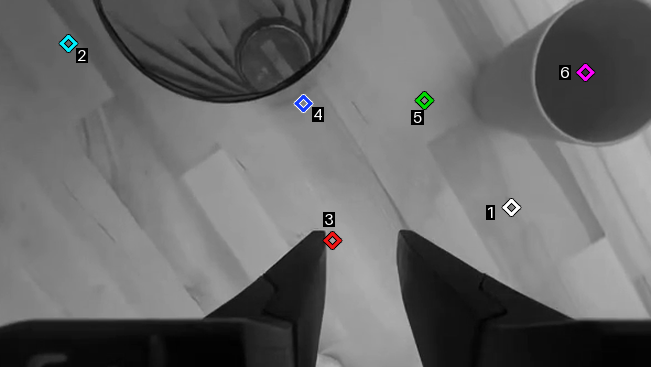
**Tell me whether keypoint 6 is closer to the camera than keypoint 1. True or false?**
true

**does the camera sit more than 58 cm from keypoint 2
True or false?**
false

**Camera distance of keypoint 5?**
Somewhere near 28.2 cm.

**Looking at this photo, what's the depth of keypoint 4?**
The camera is 28.1 cm from keypoint 4.

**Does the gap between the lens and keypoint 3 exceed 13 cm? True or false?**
true

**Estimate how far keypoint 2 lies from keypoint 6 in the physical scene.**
approx 37.4 cm

